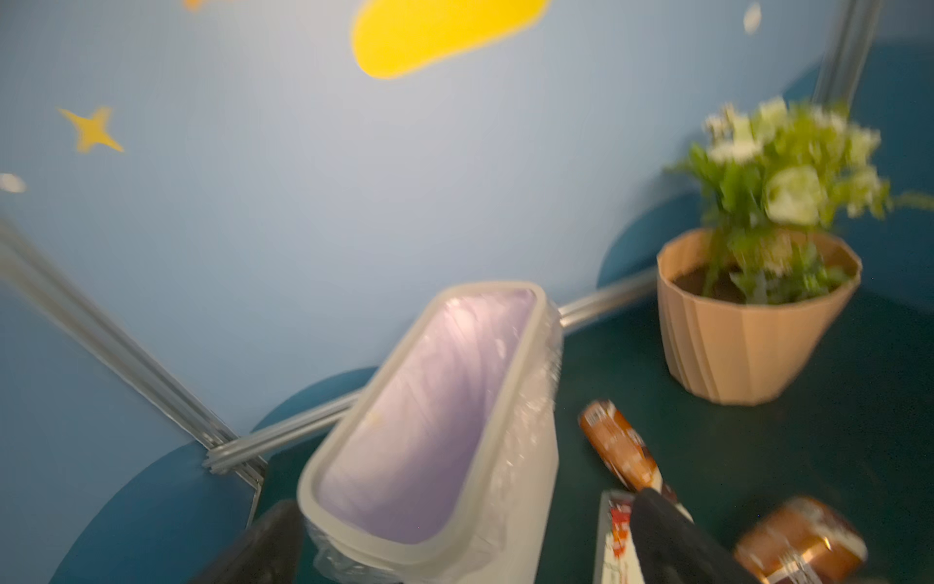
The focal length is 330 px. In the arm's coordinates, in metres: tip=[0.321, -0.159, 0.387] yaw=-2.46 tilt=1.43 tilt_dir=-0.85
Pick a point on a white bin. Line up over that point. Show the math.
White bin: at (458, 509)
Where the gripper would land: below the image
Error right in the image ≈ -0.026 m
Error up in the image ≈ 0.052 m
Image right, in the arm's axes = (cos(yaw), sin(yaw)) = (cos(-2.46), sin(-2.46)) = (-0.777, -0.630)
Image up, in the arm's axes = (-sin(yaw), cos(yaw)) = (0.630, -0.777)
Move = error right · image right + error up · image up = -0.026 · (-0.777, -0.630) + 0.052 · (0.630, -0.777) = (0.053, -0.024) m
Goal = tip + move = (0.321, -0.159) + (0.053, -0.024) = (0.374, -0.183) m
Length of the move = √(0.053² + (-0.024)²) = 0.058 m
Already lined up (within 0.02 m)? 0.058 ≥ 0.02, so no
